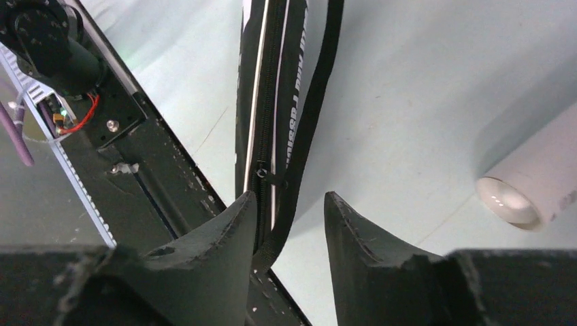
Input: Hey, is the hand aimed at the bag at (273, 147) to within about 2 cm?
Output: No.
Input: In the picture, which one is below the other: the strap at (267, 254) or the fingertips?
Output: The strap at (267, 254).
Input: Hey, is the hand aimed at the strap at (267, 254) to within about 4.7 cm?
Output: No.
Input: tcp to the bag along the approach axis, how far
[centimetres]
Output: 6.8
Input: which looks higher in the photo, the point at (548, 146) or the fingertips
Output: The point at (548, 146).
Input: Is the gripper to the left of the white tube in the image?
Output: Yes.
